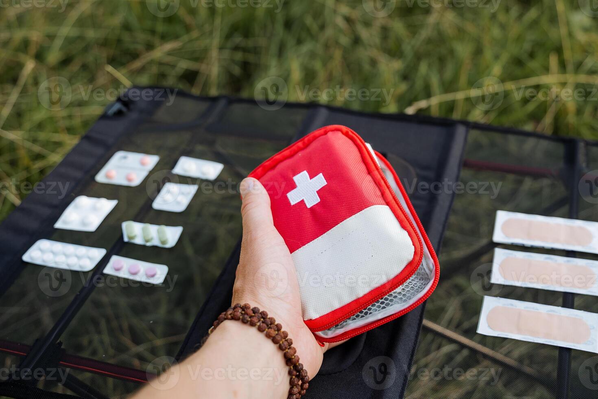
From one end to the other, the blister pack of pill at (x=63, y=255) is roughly 3.3 in.
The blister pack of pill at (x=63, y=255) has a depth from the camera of 32.7 in.
